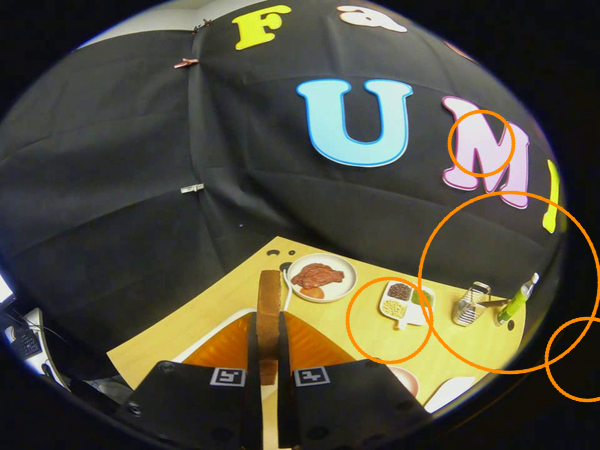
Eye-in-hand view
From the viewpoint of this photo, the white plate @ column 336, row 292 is 21.5 inches away.
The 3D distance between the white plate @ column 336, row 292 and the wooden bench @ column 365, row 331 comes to 6.3 inches.
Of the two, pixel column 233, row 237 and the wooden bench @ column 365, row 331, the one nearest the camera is the wooden bench @ column 365, row 331.
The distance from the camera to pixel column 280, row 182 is 29.6 inches.
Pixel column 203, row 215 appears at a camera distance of 33.9 inches.
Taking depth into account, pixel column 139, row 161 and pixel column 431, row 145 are 37.3 inches apart.
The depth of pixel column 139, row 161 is 21.3 inches.
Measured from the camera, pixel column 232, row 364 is 2.7 inches away.
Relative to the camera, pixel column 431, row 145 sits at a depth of 17.3 inches.
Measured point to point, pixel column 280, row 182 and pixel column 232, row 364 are 28.7 inches apart.
